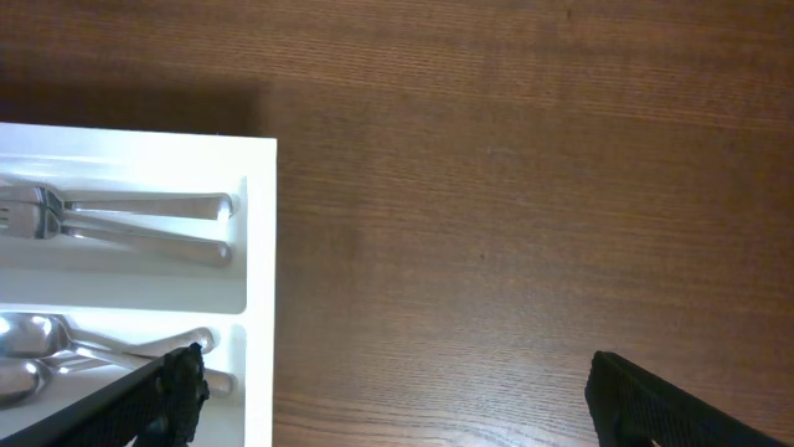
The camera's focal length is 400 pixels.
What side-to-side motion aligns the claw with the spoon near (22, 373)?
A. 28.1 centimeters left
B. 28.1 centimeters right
A

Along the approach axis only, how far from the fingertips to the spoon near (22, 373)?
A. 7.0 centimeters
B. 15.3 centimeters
B

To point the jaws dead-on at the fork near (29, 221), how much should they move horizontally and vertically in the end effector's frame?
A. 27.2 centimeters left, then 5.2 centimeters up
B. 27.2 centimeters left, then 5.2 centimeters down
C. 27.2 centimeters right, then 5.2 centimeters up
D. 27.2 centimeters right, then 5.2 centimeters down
B

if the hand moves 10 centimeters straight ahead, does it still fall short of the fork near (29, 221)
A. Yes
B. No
A

